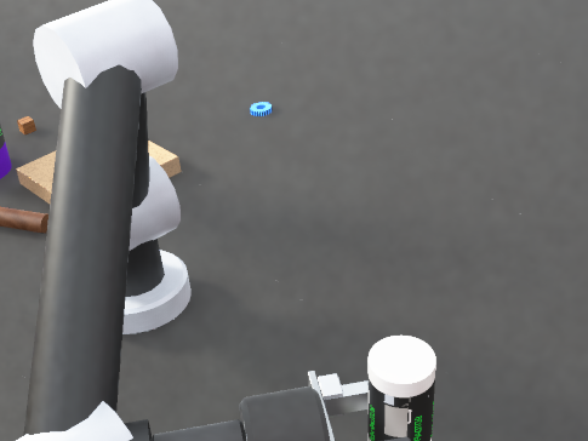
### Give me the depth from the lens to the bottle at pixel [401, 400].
0.80 meters

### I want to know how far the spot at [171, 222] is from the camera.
1.13 meters

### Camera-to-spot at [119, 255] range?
0.88 meters

